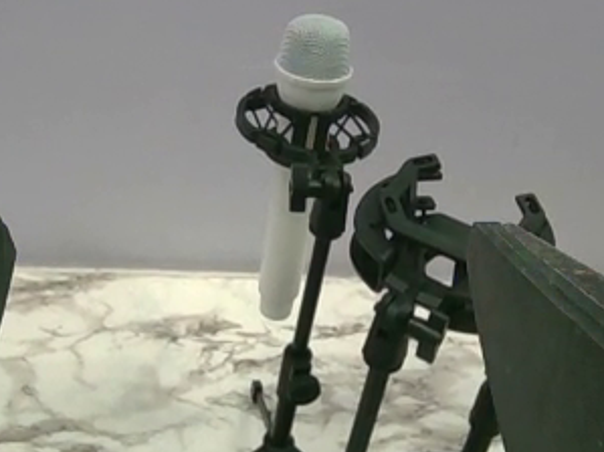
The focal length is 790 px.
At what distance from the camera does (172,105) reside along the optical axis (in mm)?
722

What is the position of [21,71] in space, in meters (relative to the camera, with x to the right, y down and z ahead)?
(-0.247, -0.136, 0.677)

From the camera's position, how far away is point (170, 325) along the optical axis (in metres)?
0.75

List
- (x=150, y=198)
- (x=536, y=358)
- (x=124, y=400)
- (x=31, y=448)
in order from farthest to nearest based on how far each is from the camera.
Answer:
(x=150, y=198)
(x=124, y=400)
(x=31, y=448)
(x=536, y=358)

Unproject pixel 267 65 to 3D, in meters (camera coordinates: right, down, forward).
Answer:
(-0.032, -0.147, 0.714)

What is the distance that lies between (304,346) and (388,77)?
0.32 m

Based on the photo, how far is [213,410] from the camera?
2.232 feet

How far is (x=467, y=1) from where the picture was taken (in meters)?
0.71

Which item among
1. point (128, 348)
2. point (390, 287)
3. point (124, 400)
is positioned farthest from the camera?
point (128, 348)

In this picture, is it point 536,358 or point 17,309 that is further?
point 17,309

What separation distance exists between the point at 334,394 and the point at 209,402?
0.11 m

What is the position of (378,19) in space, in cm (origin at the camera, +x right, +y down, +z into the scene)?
(6.9, -18.8, 70.5)

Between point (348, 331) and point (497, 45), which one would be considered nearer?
point (497, 45)

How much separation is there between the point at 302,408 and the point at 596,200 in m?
0.41

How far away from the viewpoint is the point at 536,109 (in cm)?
79.2

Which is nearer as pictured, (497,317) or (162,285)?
(497,317)

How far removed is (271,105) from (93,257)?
0.38 metres

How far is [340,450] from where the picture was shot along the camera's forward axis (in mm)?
670

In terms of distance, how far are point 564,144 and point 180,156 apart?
0.39 m

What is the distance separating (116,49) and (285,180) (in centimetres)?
25.6

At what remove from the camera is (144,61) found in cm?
69.2

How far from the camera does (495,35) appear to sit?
0.73 metres

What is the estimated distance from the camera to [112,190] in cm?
76.4
